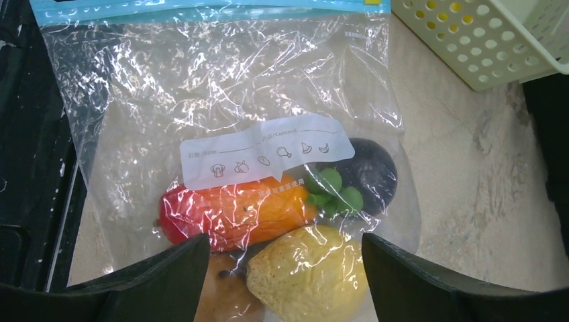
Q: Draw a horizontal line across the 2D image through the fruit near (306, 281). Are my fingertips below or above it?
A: above
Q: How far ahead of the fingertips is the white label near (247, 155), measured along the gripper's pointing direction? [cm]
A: 7.3 cm
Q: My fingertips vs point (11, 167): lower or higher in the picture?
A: lower
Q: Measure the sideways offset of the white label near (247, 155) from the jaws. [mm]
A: 26 mm left
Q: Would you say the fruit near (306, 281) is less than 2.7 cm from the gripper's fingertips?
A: no
